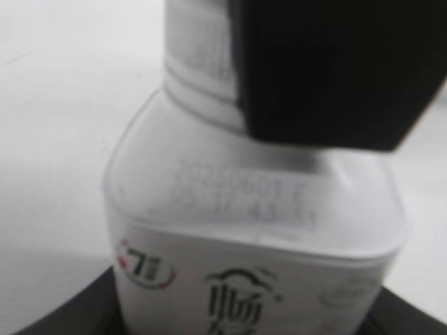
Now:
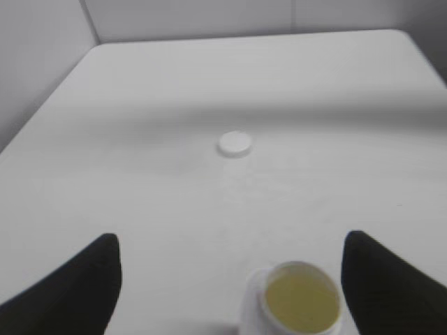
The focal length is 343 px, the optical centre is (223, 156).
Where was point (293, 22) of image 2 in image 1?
out of view
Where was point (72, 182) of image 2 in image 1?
out of view
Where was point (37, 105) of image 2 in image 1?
out of view
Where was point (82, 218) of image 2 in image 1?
out of view
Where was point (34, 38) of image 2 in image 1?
out of view
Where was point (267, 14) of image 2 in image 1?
out of view
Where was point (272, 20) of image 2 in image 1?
out of view
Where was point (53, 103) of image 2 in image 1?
out of view
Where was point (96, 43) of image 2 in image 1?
out of view
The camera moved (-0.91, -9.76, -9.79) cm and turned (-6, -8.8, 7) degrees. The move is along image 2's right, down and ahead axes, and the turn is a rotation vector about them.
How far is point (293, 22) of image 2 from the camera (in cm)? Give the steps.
Match in image 1: out of view, so can't triangulate
Estimated depth ≈ 63.6 cm
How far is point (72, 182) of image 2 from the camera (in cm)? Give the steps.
Match in image 1: out of view, so can't triangulate
Estimated depth ≈ 38.7 cm
